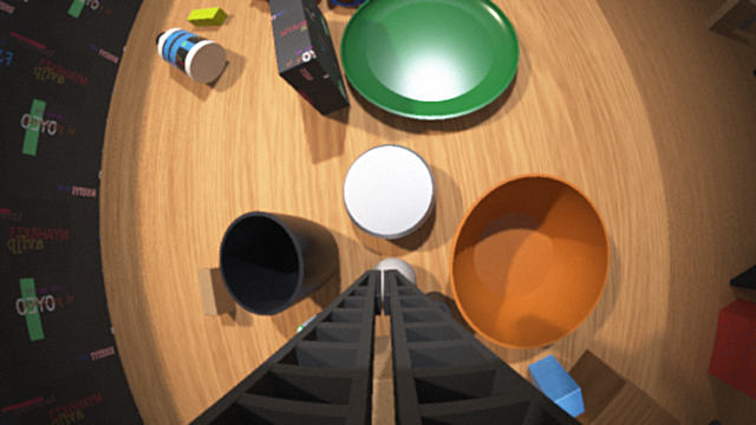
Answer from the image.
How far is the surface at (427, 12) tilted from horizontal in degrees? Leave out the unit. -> 0
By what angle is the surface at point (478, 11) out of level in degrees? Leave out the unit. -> 21
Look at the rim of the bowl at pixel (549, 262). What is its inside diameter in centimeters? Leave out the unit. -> 13.2
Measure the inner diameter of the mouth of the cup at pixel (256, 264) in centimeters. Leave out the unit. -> 7.6
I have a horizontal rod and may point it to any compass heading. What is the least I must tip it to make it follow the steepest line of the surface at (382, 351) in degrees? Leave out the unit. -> 90
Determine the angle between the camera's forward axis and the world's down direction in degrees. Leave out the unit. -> 12
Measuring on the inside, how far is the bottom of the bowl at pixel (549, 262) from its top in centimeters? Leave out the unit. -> 6.5
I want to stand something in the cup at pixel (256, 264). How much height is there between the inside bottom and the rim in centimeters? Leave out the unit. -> 9.1
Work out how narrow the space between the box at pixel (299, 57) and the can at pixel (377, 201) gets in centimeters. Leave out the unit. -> 6.6
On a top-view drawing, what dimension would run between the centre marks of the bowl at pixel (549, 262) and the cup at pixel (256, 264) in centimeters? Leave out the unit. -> 21.1
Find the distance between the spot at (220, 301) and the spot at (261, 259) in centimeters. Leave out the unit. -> 8.9
